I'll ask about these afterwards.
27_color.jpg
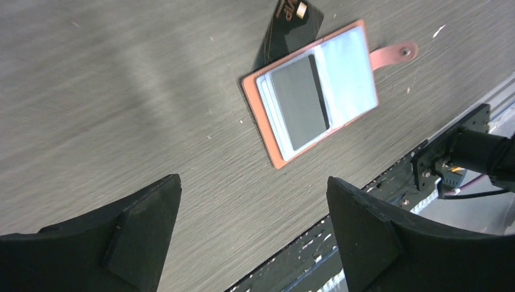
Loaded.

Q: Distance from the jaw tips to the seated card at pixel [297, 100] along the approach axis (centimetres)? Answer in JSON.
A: {"value_cm": 12.5}
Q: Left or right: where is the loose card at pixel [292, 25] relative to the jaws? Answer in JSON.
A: {"value": "right"}
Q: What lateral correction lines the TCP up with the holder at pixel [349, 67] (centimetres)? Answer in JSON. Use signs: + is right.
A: {"right_cm": 10.4}
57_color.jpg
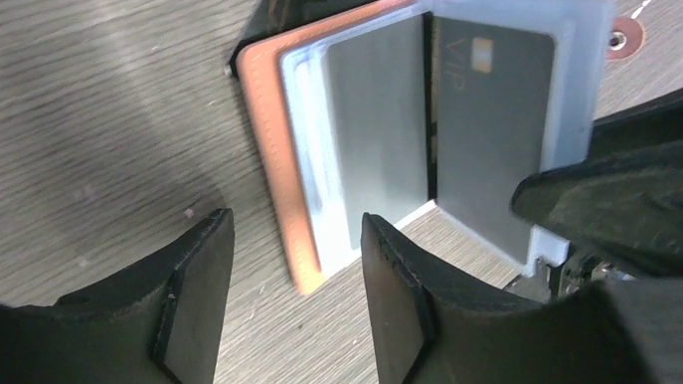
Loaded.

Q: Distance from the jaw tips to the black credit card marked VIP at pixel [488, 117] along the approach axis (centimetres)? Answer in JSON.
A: {"value_cm": 2.8}
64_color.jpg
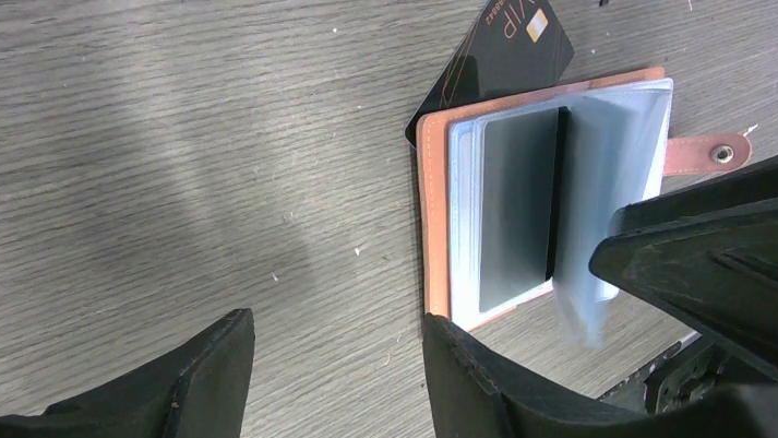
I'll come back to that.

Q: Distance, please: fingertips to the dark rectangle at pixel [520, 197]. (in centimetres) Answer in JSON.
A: {"value_cm": 11.4}
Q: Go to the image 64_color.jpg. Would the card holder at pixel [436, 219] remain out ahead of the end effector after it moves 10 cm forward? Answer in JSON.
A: {"value": false}
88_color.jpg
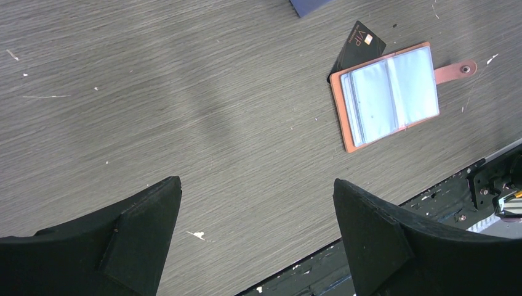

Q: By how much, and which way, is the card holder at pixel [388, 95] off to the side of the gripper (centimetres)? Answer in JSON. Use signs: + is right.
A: {"right_cm": 16.9}
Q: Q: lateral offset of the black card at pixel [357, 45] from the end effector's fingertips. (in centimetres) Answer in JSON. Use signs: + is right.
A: {"right_cm": 12.5}
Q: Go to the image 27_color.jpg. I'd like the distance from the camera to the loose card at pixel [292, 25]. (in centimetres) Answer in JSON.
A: {"value_cm": 25.3}
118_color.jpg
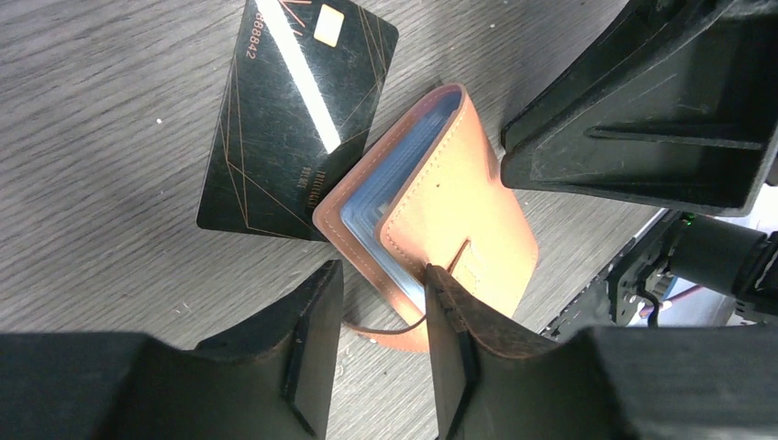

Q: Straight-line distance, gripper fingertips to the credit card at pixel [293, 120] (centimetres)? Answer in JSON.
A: {"value_cm": 6.2}
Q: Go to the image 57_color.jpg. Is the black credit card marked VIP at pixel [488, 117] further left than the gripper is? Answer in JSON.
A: {"value": false}
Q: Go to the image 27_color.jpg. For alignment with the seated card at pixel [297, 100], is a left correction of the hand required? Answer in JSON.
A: {"value": false}
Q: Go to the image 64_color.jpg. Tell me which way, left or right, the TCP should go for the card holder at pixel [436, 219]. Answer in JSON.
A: {"value": "right"}
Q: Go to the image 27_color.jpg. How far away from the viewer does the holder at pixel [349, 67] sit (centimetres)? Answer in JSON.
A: {"value_cm": 28.6}
